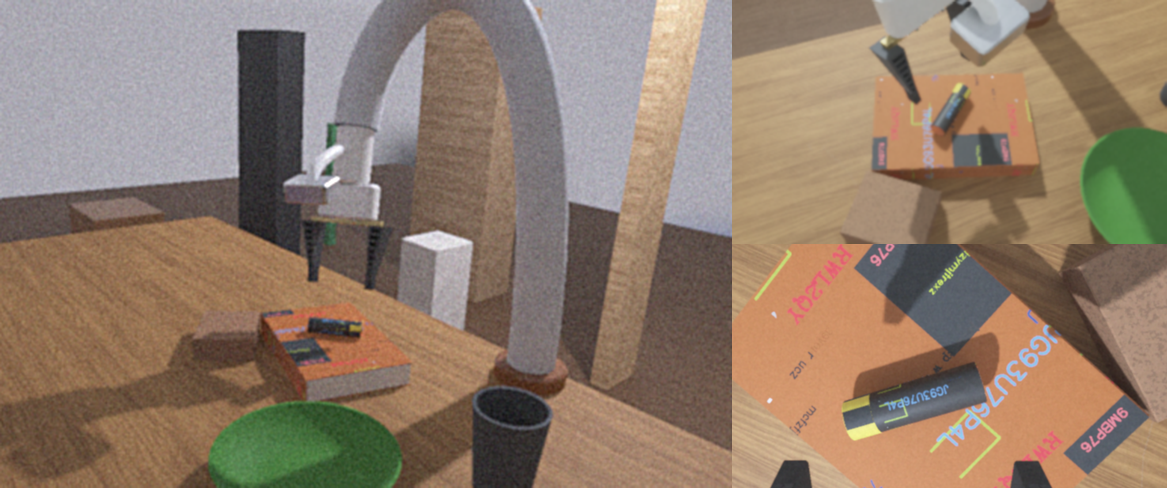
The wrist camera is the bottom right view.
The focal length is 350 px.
how far ahead of the gripper tips is the battery along its axis
(in cm) Tell me briefly.
The battery is 4.5 cm ahead.
How far must the end effector travel sideways and vertically to aim directly at the battery? (in cm) Tell me briefly.
It needs 0.1 cm right and 0.5 cm up.
